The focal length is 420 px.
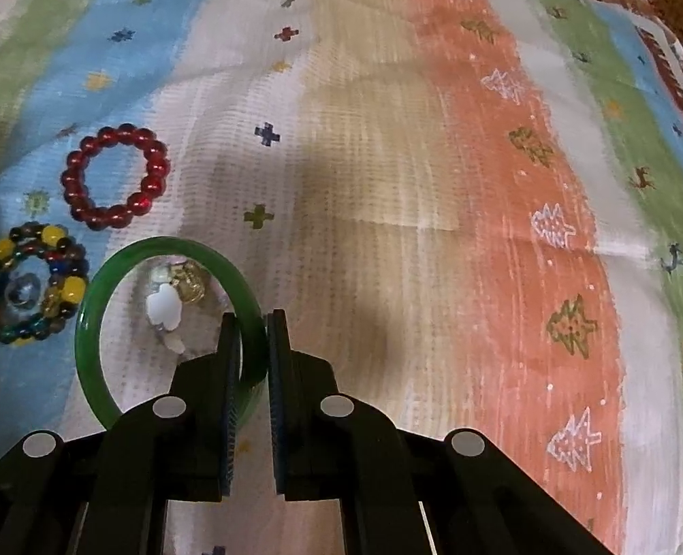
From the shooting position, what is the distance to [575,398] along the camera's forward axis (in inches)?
8.33

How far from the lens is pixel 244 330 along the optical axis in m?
0.115

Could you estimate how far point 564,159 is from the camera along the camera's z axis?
0.286 metres

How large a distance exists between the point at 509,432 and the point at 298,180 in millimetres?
181

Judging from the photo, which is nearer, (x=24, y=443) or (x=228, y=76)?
(x=24, y=443)

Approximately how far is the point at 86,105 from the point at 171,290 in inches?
6.51

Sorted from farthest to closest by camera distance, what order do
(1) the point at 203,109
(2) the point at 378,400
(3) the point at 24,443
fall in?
1. (1) the point at 203,109
2. (2) the point at 378,400
3. (3) the point at 24,443

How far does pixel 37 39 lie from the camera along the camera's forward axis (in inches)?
10.23

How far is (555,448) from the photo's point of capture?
19.9cm

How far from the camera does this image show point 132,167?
220 mm

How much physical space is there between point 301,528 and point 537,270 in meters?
0.190

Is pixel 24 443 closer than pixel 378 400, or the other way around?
pixel 24 443

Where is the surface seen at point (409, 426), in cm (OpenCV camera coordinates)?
(3.4, 7.1, 19.1)

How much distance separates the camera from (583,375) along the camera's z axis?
21.8 centimetres

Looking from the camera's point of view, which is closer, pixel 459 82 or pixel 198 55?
pixel 198 55

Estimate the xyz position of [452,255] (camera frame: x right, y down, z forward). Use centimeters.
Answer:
(6.3, -1.1, 23.0)

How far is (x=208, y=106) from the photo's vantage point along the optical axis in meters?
0.243

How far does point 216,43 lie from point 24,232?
20.1 cm

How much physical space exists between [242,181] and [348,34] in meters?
0.174

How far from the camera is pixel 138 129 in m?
0.231

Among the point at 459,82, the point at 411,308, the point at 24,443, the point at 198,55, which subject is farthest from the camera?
the point at 459,82

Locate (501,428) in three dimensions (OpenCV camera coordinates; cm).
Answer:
(8.6, 7.9, 19.8)

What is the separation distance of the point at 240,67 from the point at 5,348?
9.48 inches
